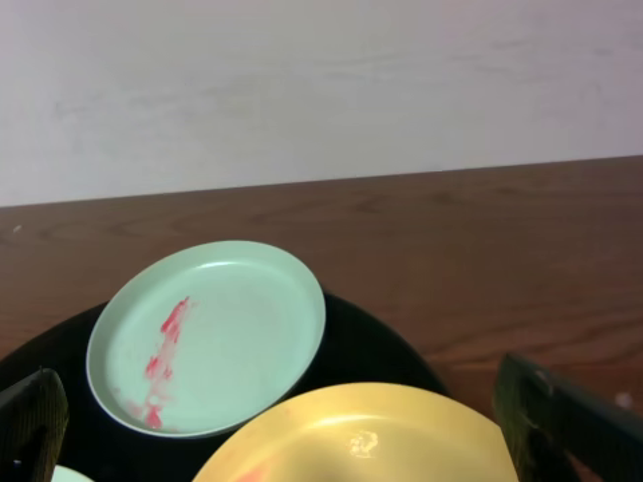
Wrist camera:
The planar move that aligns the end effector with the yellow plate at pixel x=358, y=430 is 2 inches right and 5 inches down.
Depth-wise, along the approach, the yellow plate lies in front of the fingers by 4 inches.
